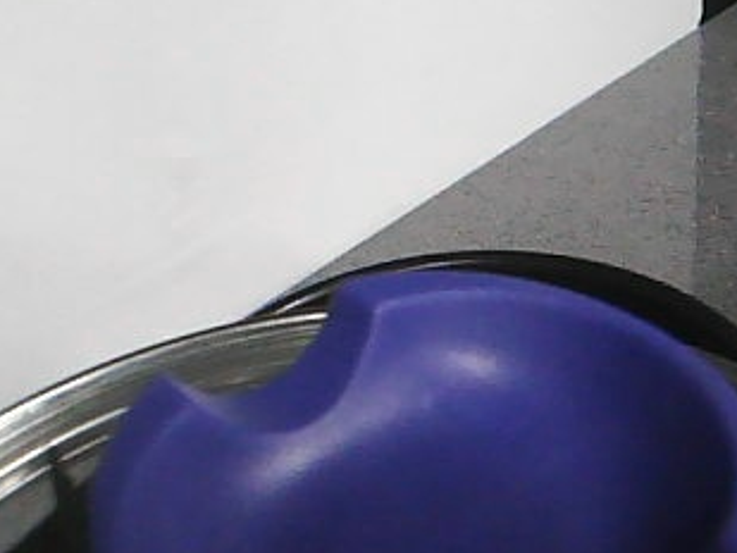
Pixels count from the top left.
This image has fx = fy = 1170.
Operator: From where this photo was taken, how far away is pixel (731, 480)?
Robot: 0.092 meters
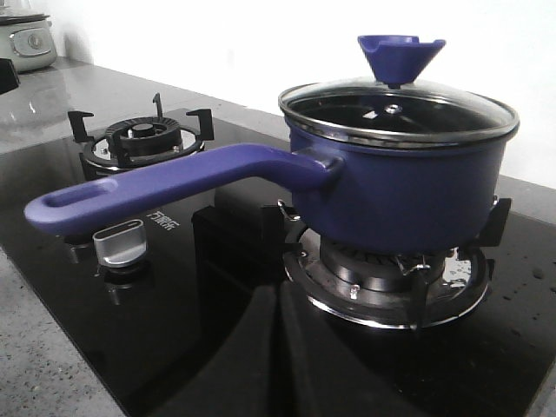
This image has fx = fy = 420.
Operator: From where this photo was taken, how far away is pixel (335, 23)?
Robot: 0.664 meters
